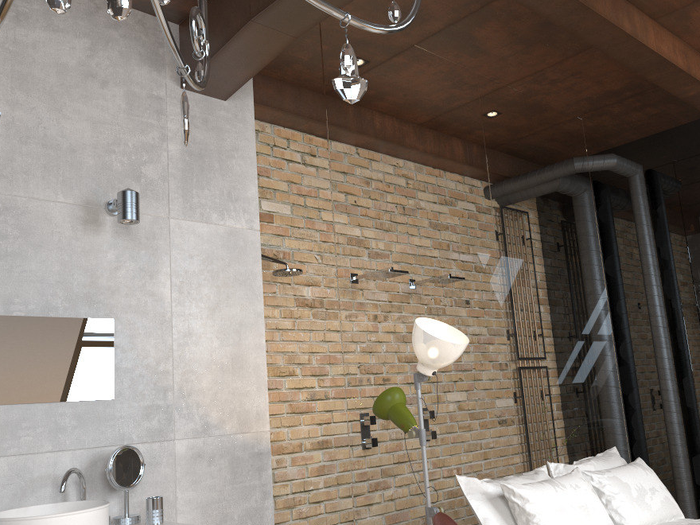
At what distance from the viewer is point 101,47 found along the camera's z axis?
361 cm

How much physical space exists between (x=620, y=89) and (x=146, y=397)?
401 cm

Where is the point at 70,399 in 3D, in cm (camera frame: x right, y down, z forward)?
(-125, 61, 315)

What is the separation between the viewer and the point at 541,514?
11.1 feet

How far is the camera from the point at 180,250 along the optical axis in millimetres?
3693

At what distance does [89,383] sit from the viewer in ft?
10.6

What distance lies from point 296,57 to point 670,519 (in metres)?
3.60

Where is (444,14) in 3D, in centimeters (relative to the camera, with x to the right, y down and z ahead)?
(54, -142, 406)

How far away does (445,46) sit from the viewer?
443 centimetres

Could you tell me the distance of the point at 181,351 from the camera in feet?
11.7

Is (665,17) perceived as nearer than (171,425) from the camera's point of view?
No

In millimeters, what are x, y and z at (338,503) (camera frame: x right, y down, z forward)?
(-75, 1583, 4602)

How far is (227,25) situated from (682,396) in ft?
15.4

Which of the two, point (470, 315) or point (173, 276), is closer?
point (173, 276)

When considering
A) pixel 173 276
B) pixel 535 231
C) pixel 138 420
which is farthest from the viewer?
pixel 535 231

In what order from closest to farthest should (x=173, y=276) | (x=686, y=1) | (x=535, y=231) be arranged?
(x=173, y=276)
(x=686, y=1)
(x=535, y=231)

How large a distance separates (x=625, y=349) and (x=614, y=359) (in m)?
0.99

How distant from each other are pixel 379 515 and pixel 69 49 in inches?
108

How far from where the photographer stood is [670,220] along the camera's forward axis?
238 inches

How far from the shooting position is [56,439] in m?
3.08

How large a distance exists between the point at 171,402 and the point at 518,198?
2707 mm

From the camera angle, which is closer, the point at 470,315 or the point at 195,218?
the point at 195,218

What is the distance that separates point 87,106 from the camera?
350 cm
